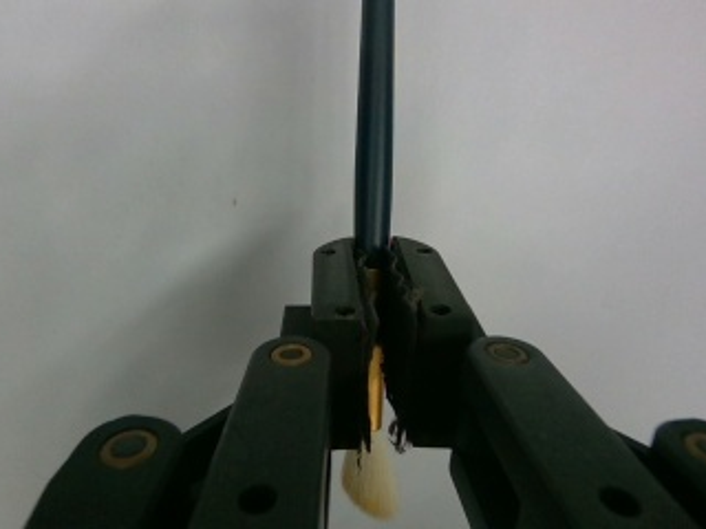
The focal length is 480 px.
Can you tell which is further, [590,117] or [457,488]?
[590,117]

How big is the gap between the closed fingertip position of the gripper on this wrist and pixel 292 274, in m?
0.034

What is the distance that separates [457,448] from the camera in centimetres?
8.0

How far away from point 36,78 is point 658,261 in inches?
7.68

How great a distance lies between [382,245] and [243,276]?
5.5cm

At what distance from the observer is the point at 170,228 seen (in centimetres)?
13.4

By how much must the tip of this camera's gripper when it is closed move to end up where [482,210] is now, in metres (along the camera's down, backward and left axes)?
(-0.024, -0.034, -0.036)

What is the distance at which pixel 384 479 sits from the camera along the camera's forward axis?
0.336 feet

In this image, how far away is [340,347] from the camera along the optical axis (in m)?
0.078

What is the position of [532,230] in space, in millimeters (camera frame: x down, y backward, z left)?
(-11, -151, -55)

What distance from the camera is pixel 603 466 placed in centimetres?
5.3

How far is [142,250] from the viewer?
5.25 inches

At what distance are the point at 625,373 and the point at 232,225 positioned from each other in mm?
132

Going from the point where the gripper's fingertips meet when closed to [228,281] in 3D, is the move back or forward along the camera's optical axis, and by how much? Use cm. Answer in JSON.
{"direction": "forward", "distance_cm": 2.3}

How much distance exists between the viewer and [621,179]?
0.508 feet

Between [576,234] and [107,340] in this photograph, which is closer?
[107,340]

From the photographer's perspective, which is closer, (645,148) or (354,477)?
(354,477)

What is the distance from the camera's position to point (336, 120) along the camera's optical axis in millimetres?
141

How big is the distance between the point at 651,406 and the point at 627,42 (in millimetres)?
116

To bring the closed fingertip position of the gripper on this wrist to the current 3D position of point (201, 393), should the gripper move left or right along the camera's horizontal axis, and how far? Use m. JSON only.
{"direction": "left", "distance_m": 0.047}

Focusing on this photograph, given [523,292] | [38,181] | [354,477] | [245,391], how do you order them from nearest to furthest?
[245,391], [354,477], [38,181], [523,292]

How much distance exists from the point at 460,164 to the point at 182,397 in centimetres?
10.8

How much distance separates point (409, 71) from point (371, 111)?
0.060m

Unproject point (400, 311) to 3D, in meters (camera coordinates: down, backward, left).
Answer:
(0.009, -0.087, -0.008)

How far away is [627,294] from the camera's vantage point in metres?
0.157

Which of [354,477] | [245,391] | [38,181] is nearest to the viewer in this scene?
[245,391]

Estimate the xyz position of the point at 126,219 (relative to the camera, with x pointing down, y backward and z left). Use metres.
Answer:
(-0.013, -0.132, 0.064)
